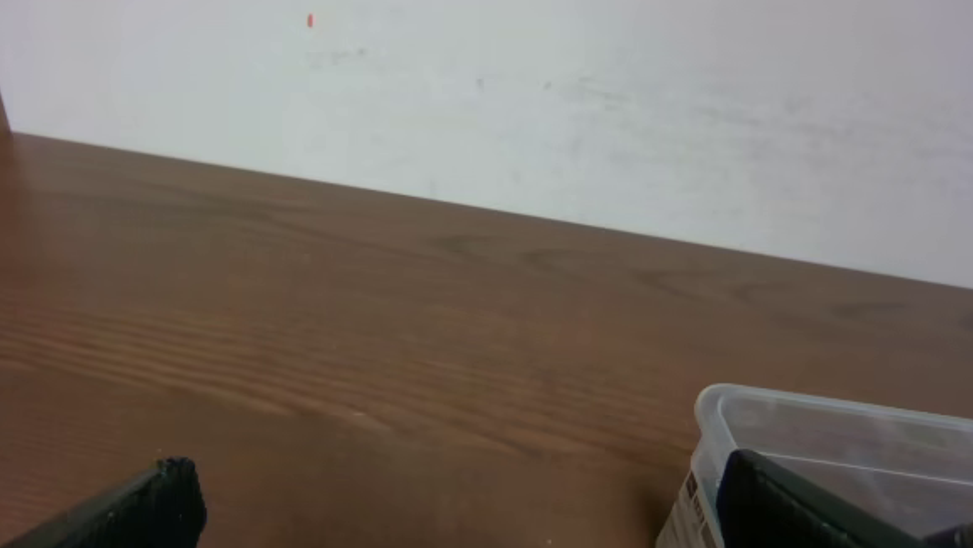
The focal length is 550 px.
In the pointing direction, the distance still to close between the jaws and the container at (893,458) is 12 centimetres.
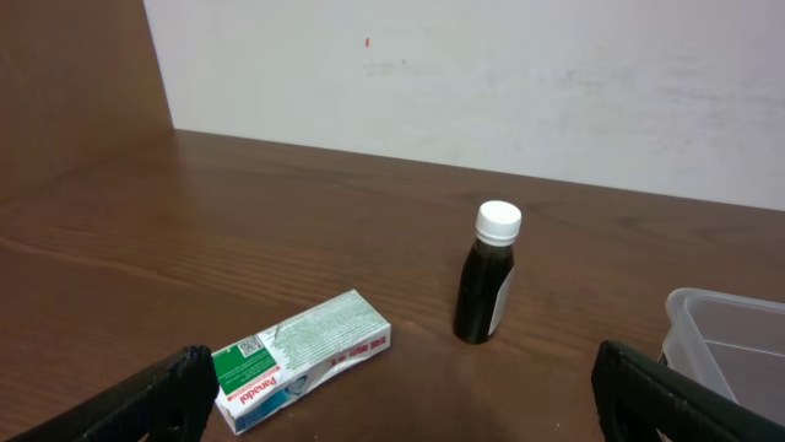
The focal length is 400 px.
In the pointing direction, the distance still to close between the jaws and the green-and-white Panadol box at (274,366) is 12 centimetres.
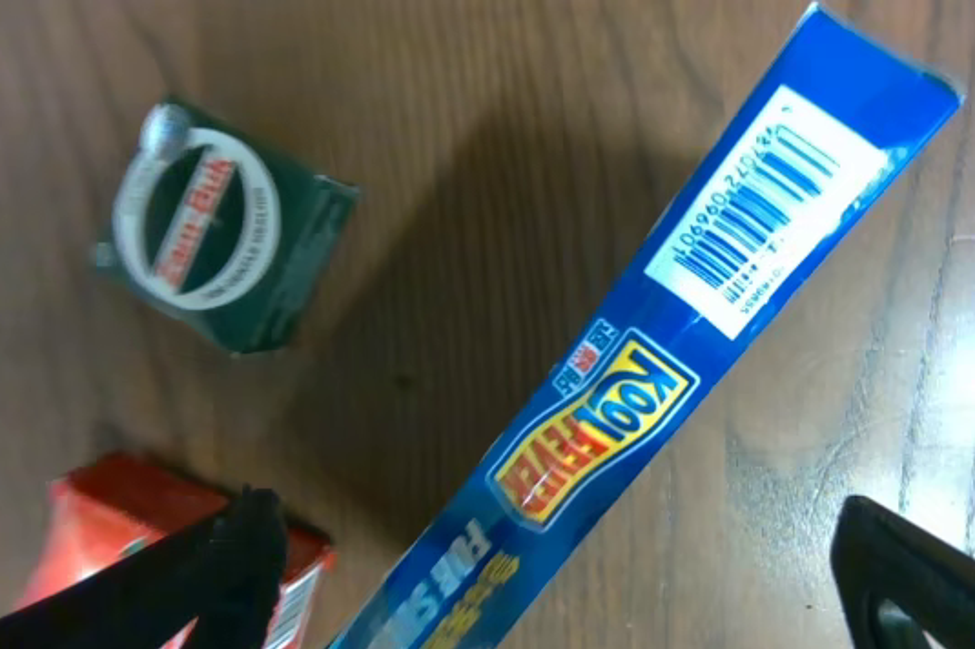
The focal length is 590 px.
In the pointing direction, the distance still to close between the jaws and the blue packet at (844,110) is 2 centimetres.
